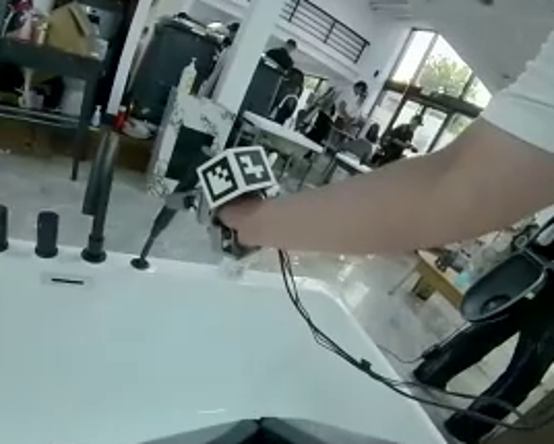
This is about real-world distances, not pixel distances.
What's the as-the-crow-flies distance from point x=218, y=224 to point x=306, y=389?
The direct distance between point x=218, y=224 and point x=306, y=389 works out to 0.54 m.
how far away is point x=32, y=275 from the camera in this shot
Relative to the camera, point x=32, y=275 sits at a depth of 0.51 m.
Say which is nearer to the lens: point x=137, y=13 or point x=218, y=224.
In this photo, of point x=137, y=13 and point x=218, y=224, the one closer to the camera is point x=218, y=224.
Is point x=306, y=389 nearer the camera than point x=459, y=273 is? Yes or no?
Yes
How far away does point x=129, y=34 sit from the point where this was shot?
The camera is separated from point x=129, y=34 by 2.31 m.
